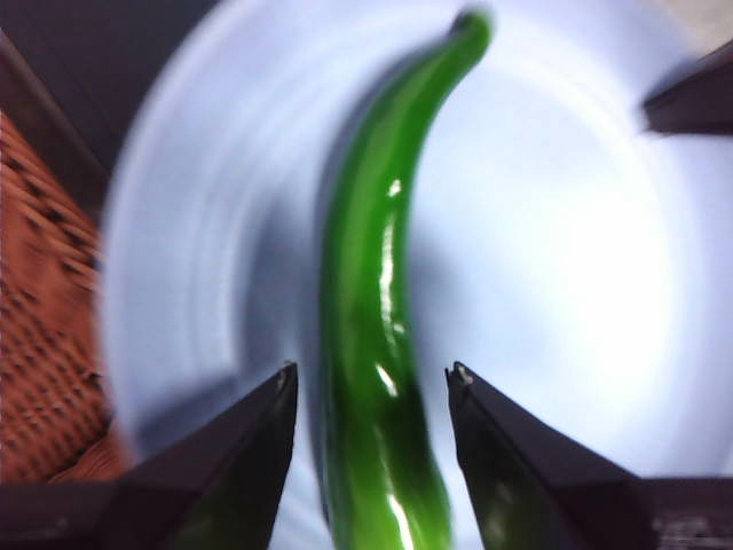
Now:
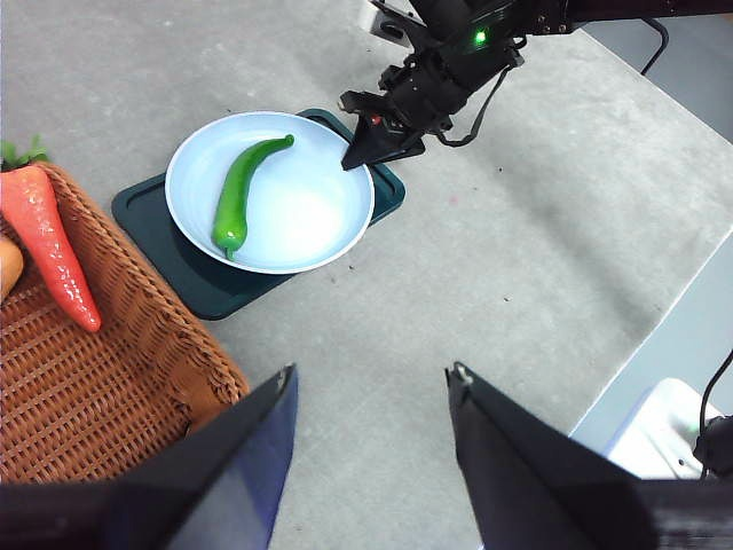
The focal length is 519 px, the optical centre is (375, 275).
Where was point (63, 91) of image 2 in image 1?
out of view
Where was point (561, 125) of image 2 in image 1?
out of view
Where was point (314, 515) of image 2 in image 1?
out of view
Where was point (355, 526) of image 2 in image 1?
out of view
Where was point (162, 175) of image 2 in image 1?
out of view
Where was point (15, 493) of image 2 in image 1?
on the gripper
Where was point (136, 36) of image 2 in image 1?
out of view
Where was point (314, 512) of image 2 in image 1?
out of view
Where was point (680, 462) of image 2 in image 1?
out of view
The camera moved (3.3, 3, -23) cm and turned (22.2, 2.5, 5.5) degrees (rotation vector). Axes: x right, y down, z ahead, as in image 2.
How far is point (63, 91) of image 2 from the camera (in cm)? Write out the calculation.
Match in image 1: out of view, so can't triangulate
Depth: about 55.1 cm
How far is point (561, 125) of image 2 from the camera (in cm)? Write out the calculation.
Match in image 1: out of view, so can't triangulate
Depth: about 71.2 cm
